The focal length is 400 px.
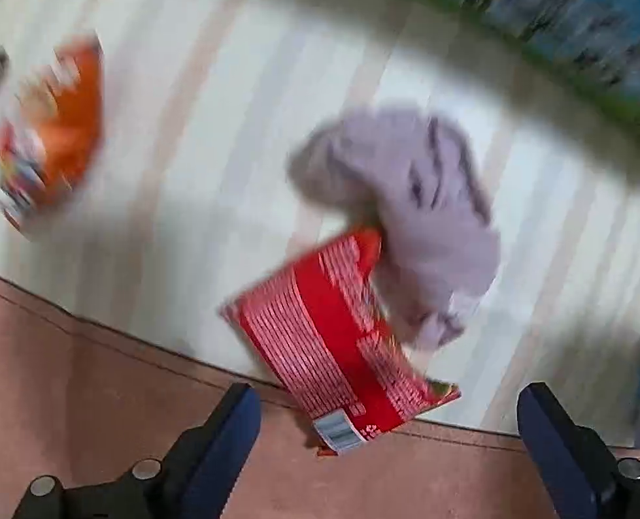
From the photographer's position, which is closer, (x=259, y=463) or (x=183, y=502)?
(x=183, y=502)

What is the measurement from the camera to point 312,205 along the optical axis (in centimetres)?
16.1

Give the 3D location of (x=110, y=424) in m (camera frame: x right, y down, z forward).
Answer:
(-0.109, 0.080, 0.171)

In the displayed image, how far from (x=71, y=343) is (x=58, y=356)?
12mm

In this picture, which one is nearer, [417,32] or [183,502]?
[183,502]

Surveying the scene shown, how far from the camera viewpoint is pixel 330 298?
0.15 m

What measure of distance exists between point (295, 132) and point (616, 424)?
260mm

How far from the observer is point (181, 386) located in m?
0.17

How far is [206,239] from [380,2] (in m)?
0.12

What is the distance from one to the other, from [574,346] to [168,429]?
212mm

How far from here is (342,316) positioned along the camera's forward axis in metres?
0.15

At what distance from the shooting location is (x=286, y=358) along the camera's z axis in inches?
6.21

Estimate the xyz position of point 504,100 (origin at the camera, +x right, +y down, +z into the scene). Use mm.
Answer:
(80, -73, 157)

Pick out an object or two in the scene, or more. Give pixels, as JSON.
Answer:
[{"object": "lilac cloth", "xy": [419, 200]}, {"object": "red packet", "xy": [336, 341]}, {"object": "orange packet", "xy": [53, 136]}]

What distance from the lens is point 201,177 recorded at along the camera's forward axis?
15.4 cm

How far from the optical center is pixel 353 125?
0.15 meters

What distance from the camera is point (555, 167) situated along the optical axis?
163 mm
